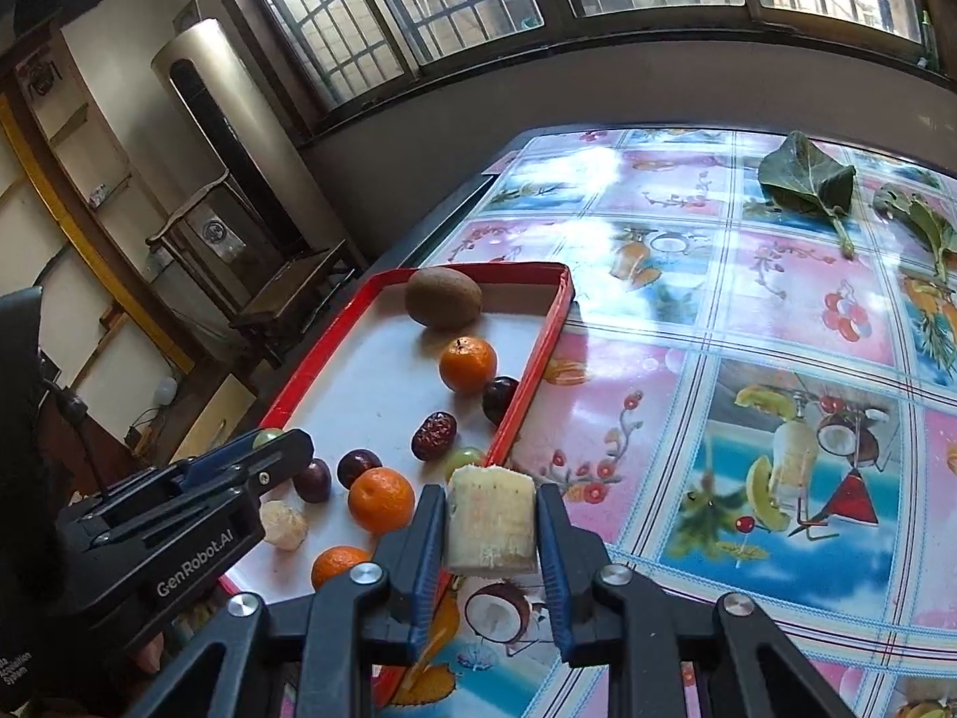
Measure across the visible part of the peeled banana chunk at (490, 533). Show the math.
True size ≈ 3.1 cm
Endpoints: (490, 466), (490, 578)
Size in pixels = 578 − 466 = 112 px
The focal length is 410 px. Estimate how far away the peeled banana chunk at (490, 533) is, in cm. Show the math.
Depth = focal length × true size ÷ size in pixels = 410 × 3.1 ÷ 112 = 11.3 cm
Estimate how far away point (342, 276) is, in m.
1.419
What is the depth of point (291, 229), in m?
1.557
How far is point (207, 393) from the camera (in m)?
1.426
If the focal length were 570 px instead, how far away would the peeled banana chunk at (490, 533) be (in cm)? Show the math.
Depth = focal length × true size ÷ size in pixels = 570 × 3.1 ÷ 112 = 15.8 cm
